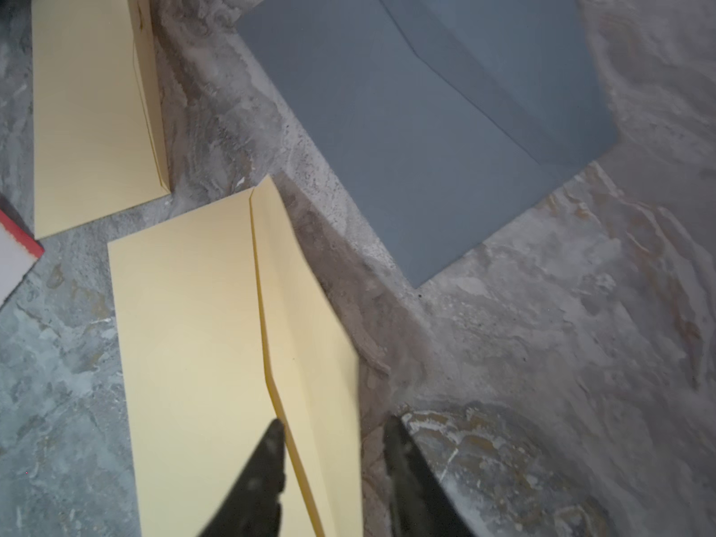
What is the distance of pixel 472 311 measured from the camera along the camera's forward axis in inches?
6.60

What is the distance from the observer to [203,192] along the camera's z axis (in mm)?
195

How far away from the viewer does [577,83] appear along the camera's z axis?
0.18 meters

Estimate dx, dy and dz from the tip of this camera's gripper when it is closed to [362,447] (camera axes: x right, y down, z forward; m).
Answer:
(0.008, 0.038, 0.064)

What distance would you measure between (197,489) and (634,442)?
0.734ft

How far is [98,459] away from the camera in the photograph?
6.78 inches

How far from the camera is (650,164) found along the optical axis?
0.564ft

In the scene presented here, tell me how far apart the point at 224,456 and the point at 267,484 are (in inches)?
4.74

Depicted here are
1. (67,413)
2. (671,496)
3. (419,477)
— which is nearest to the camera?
(419,477)

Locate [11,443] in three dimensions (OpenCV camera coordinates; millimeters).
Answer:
(-223, 105, 178)

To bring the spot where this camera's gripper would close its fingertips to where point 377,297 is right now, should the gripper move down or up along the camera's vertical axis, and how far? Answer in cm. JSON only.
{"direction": "up", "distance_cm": 3.4}

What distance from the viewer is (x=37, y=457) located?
0.18 meters

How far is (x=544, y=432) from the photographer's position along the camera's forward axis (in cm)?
15.6

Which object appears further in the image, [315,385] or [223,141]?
[223,141]

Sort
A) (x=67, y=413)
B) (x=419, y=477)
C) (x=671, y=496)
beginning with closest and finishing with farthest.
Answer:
(x=419, y=477)
(x=671, y=496)
(x=67, y=413)

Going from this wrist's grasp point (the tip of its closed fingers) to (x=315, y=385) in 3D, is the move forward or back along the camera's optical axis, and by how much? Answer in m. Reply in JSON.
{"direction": "forward", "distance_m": 0.068}

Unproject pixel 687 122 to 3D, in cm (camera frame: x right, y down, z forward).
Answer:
(17.7, -7.3, 17.4)

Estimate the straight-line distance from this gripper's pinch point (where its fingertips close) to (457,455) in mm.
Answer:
92

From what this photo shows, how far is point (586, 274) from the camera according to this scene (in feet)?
0.54

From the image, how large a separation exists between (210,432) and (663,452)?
22.6cm

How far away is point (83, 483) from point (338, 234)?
208 millimetres

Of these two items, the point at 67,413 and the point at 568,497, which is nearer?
the point at 568,497

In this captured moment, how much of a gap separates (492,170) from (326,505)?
192 mm

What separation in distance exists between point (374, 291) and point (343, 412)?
2.48 inches

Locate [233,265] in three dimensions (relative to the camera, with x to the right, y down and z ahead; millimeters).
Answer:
(-78, -2, 182)

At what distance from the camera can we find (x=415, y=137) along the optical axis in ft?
0.61
